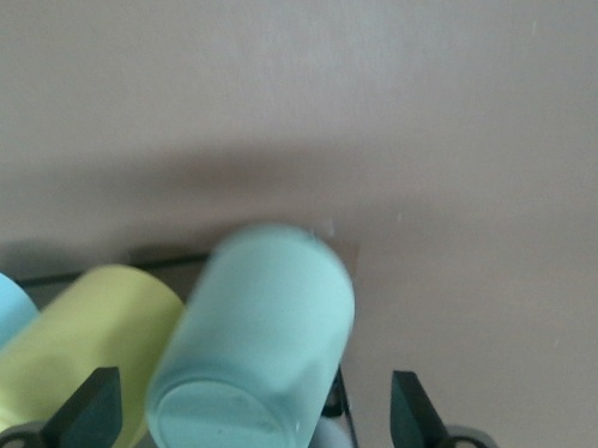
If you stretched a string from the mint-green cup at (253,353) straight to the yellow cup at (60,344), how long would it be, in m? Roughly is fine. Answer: 0.08
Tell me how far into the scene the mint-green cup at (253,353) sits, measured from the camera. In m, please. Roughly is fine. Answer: 0.16
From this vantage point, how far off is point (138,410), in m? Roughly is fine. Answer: 0.18
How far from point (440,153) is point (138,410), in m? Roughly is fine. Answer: 0.23
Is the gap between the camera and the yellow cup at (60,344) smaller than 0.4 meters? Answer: yes
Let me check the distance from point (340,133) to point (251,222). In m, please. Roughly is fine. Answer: 0.08
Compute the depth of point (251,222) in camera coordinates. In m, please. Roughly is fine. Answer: 0.30
